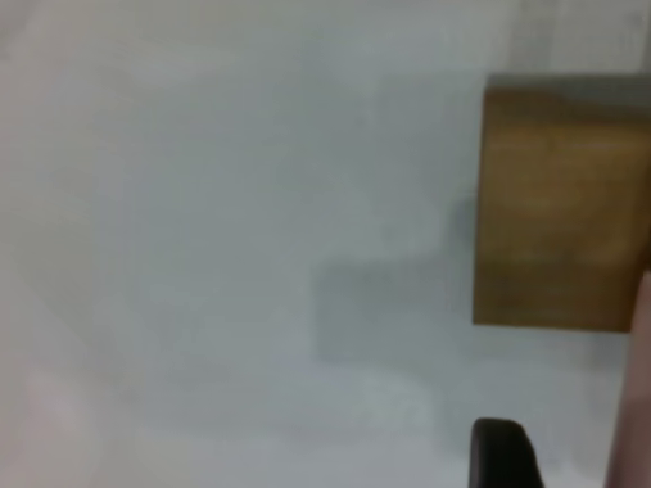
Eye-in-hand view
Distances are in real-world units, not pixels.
Question: Report the point-to-point distance between the spot at pixel column 317, row 179 and the spot at pixel column 40, row 348.
Answer: 8.4 cm

Question: Find the distance between the spot at pixel column 209, row 343 and the camera.
Answer: 18.1 cm

Question: What's the camera's distance to the spot at pixel column 191, row 200?
Answer: 16.7 cm

Question: Estimate the distance between the camera and the spot at pixel column 176, row 483.
Answer: 19.9 cm

